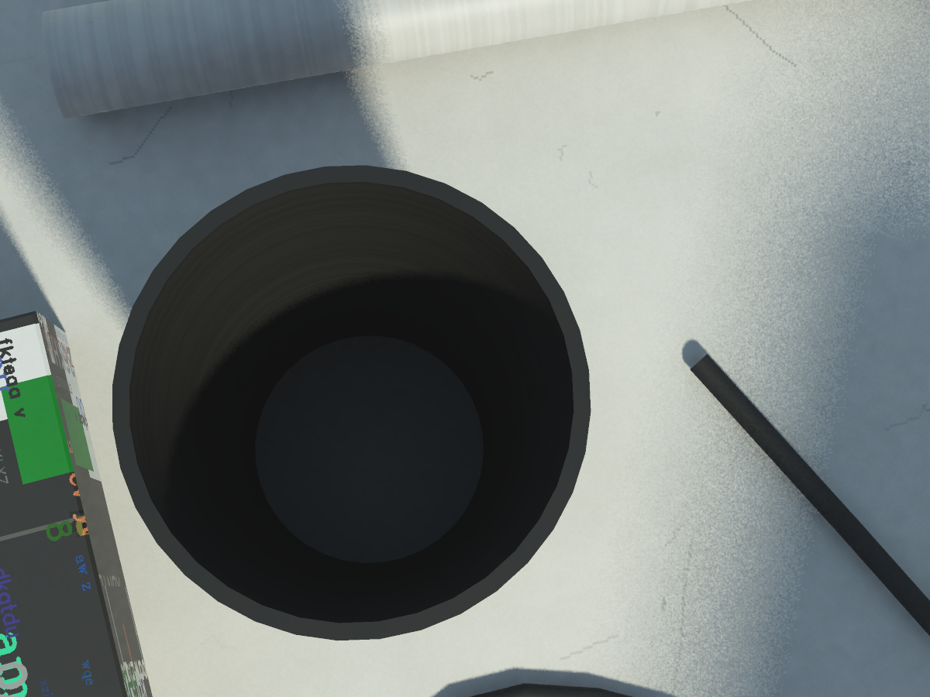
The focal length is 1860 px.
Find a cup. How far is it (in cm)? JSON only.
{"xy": [351, 403], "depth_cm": 42.9}
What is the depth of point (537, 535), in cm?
32.2
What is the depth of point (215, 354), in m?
0.374
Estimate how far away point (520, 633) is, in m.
0.427
